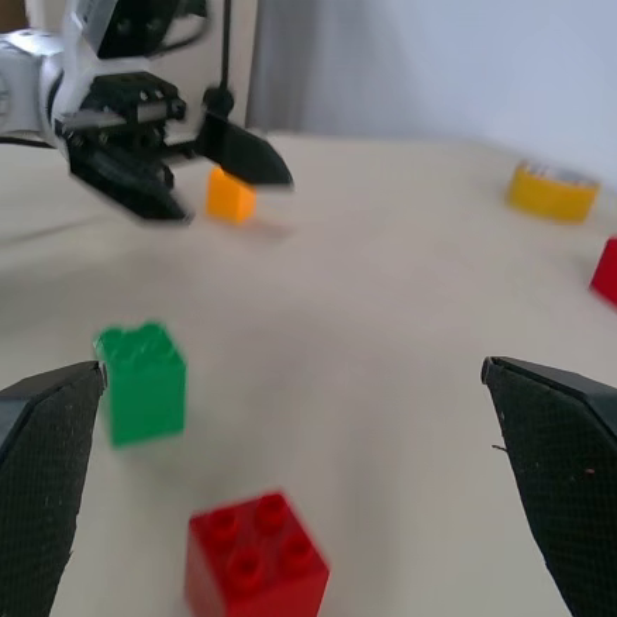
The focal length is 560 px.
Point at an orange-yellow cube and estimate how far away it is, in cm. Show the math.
Position in the image: (228, 195)
Edge pixels: (205, 189), (255, 206)
Apparent size = sqrt((255 - 205)**2 + (206 - 189)**2) = 53 px
True size ~ 4.4 cm
Distance from the camera = focal length * true size / apparent size = 560 * 4.4 / 53 = 46.5 cm
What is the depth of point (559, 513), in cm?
7.9
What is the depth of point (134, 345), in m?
0.224
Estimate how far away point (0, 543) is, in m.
0.063
